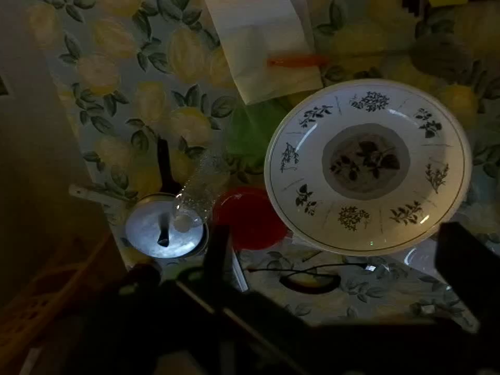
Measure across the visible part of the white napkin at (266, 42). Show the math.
Actual size ≈ 14.2 cm
Edge pixels: (225, 52), (311, 32)
Apparent size = √((311 − 225)² + (52 − 32)²) = 88 px
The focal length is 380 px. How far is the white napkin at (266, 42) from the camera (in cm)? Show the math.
Depth = focal length × actual size ÷ apparent size = 380 × 14.2 ÷ 88 = 61.3 cm
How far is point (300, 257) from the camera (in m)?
0.84
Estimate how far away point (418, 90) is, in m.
0.55
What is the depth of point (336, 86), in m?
0.57
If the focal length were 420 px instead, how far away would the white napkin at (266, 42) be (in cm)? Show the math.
Depth = focal length × actual size ÷ apparent size = 420 × 14.2 ÷ 88 = 67.8 cm
